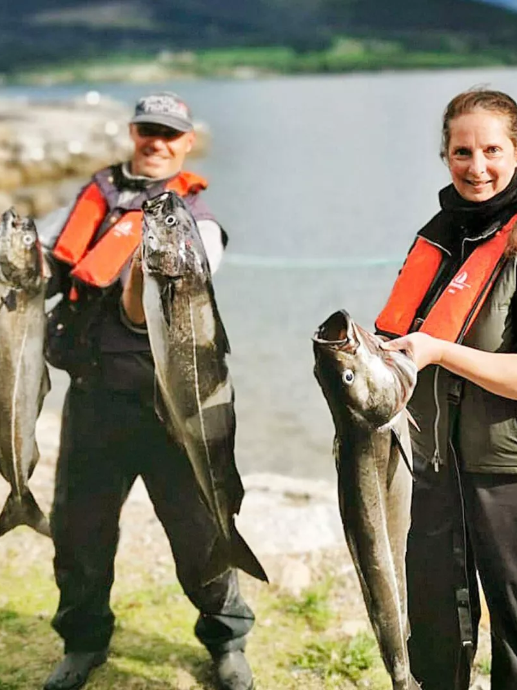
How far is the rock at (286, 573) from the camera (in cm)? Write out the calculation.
Opposite edges: (268, 572), (312, 572)
Physical span ~ 27.3 cm
Apparent span = 312 - 268 = 44 px
Focal length ~ 930 px
Distance from the camera = focal length * physical span / apparent span = 930 * 27.3 / 44 = 577.0 cm
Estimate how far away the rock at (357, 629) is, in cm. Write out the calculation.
Opposite edges: (339, 630), (370, 626)
Physical span ~ 16.9 cm
Apparent span = sqrt((370 - 339)**2 + (630 - 626)**2) = 31 px
Distance from the camera = focal length * physical span / apparent span = 930 * 16.9 / 31 = 507.0 cm
